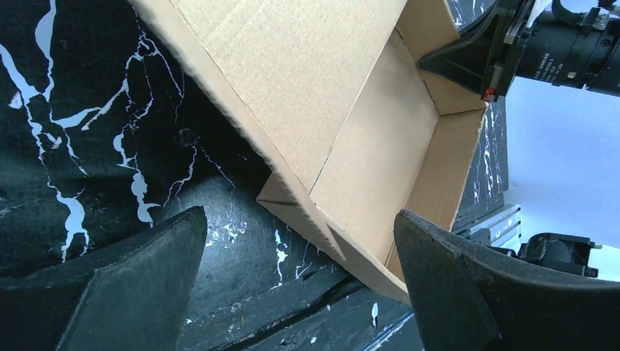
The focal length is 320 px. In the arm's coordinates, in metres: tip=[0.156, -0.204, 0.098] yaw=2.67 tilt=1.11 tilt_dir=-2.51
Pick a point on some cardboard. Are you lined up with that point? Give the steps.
Cardboard: at (360, 126)
Going straight down, the gripper lands at: (213, 209)
Error right in the picture: about 0.148 m
Error up in the picture: about 0.078 m
Picture right, in the arm's axes = (cos(yaw), sin(yaw)) = (cos(2.67), sin(2.67)) = (-0.891, 0.454)
Picture up, in the arm's axes = (-sin(yaw), cos(yaw)) = (-0.454, -0.891)
Move = error right * picture right + error up * picture up = 0.148 * (-0.891, 0.454) + 0.078 * (-0.454, -0.891) = (-0.167, -0.002) m
Goal = tip + move = (0.156, -0.204) + (-0.167, -0.002) = (-0.011, -0.206) m
Distance to move = sqrt((-0.167)^2 + (-0.002)^2) = 0.167 m
Lined up (within 0.02 m)? 0.167 >= 0.02, so no
